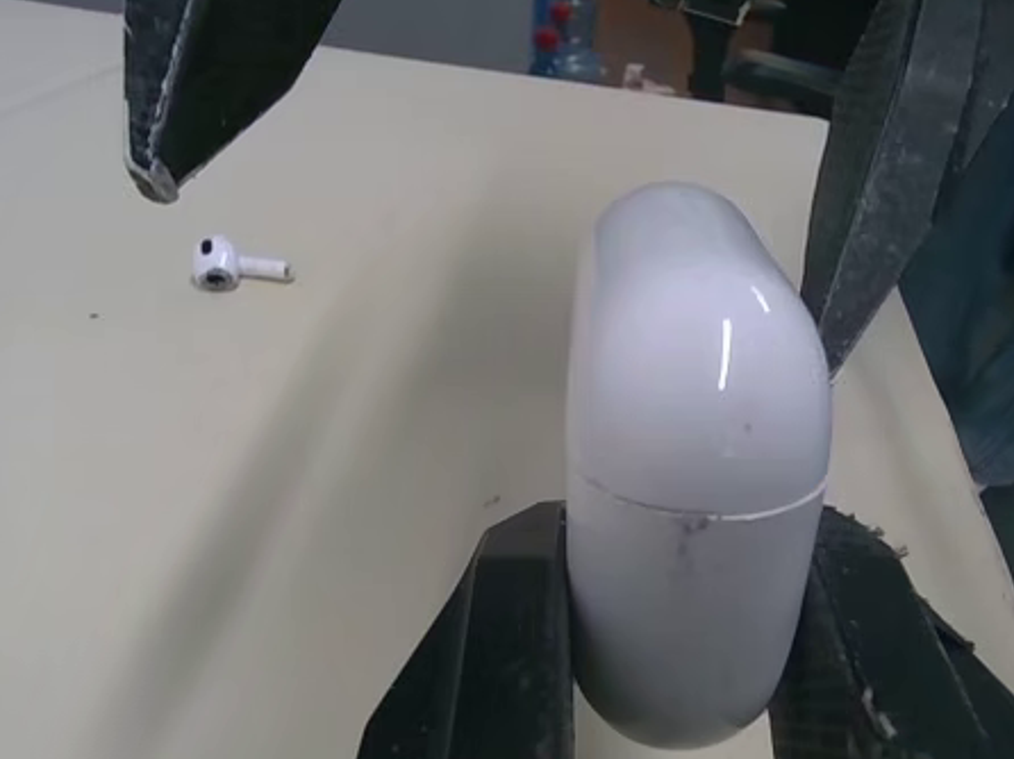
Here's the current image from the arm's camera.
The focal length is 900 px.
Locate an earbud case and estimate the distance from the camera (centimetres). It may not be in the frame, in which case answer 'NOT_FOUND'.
(x=699, y=503), 6.3cm
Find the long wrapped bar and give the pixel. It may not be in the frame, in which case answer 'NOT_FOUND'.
NOT_FOUND
